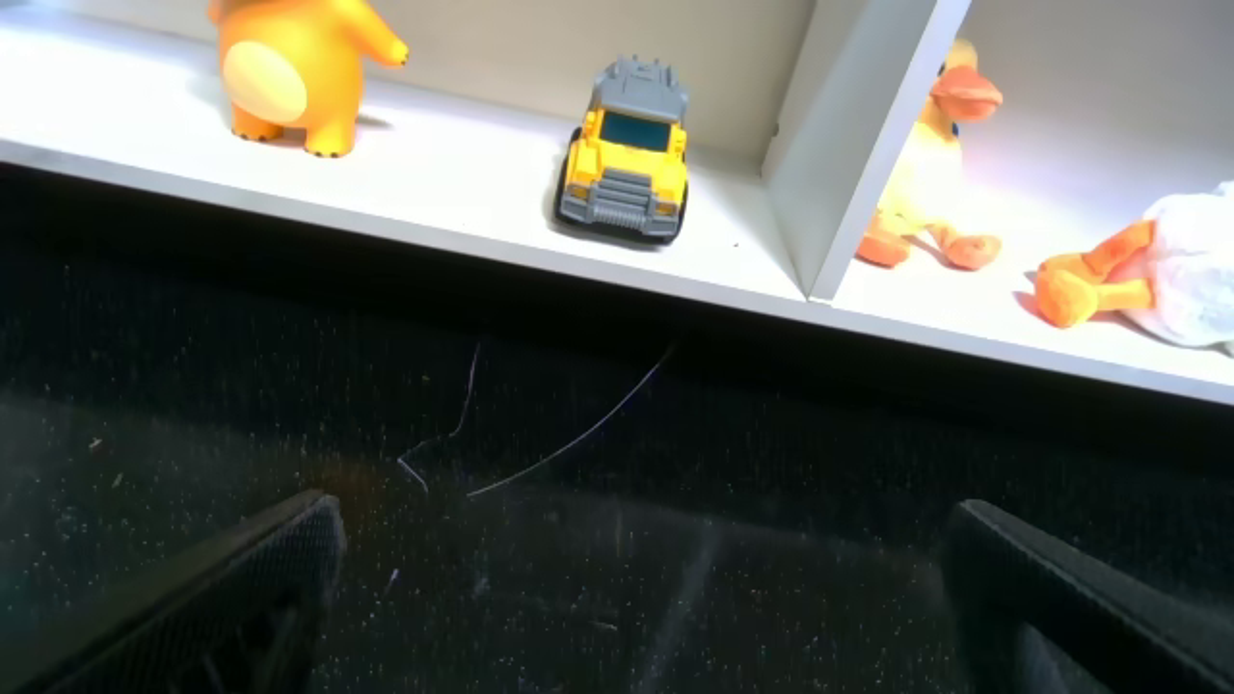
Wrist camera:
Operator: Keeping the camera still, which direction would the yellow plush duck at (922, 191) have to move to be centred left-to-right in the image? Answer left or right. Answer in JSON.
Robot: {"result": "left"}
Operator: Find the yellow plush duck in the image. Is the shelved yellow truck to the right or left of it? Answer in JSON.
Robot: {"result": "left"}
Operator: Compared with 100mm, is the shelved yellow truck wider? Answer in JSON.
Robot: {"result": false}
